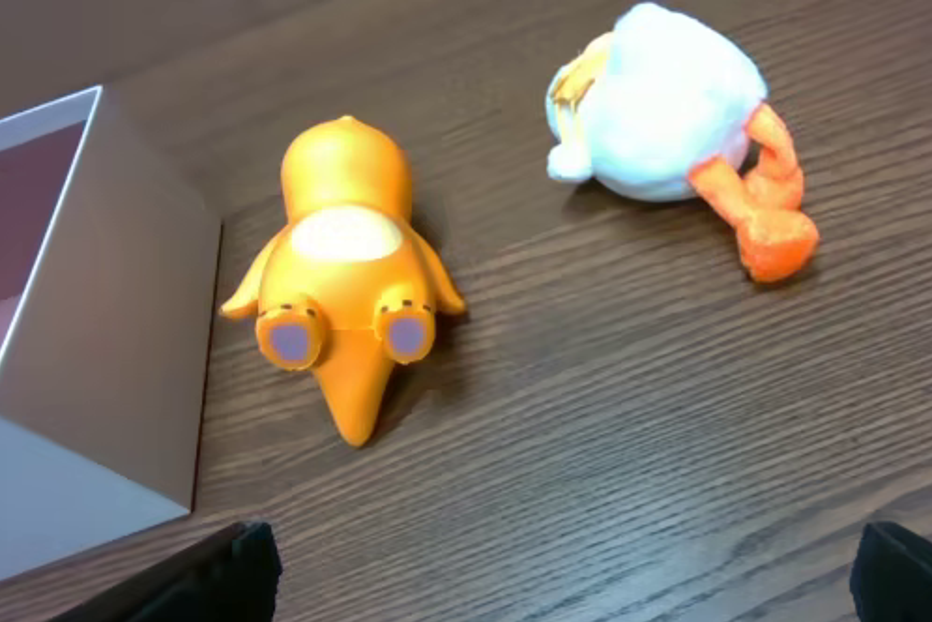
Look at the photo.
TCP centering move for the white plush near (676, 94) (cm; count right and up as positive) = (4.7, 5.8)
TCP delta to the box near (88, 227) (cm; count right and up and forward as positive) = (-19.5, 0.8, 17.2)
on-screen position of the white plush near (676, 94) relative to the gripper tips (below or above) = above
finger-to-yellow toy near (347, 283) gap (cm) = 15.6
